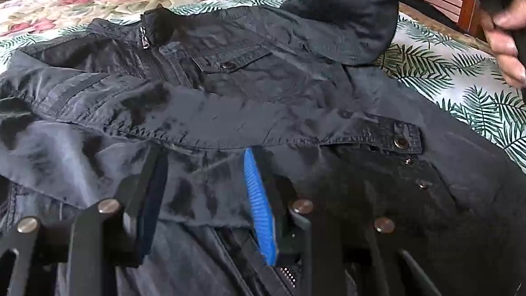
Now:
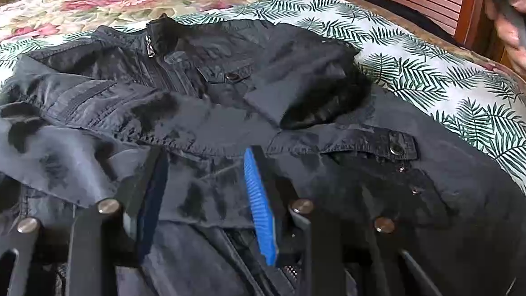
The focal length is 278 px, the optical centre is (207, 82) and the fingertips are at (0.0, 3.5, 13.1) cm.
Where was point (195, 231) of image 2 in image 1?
[184, 230]
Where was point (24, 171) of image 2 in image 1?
[12, 167]
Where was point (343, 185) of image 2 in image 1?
[344, 180]
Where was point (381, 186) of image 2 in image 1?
[386, 180]
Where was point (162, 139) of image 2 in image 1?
[152, 132]
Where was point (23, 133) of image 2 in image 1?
[13, 129]
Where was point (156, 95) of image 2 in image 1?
[148, 87]
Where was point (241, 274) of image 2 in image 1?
[231, 277]
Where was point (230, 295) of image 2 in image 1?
out of view
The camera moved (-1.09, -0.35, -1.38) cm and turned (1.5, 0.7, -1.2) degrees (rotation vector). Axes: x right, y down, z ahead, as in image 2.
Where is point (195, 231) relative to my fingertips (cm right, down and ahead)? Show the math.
In image 1: (184, 230)
Lens distortion: too large to triangulate
Depth by eye ~ 17.3 cm
Right of the camera ~ -0.8 cm
Down from the camera ~ 10.3 cm
From the fingertips = (right, down, depth) - fingertips = (-0.8, 10.3, 17.3) - (0.0, 3.5, 13.1) = (-0.8, 6.8, 4.2) cm
Between the fingers? no
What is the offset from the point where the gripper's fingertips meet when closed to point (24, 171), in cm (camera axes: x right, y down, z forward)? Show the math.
In image 1: (12, 167)
Lens distortion: too large to triangulate
Depth by eye ~ 20.8 cm
Right of the camera ~ -17.0 cm
Down from the camera ~ 8.3 cm
From the fingertips = (right, down, depth) - fingertips = (-17.0, 8.3, 20.8) - (0.0, 3.5, 13.1) = (-17.0, 4.8, 7.7) cm
Between the fingers? no
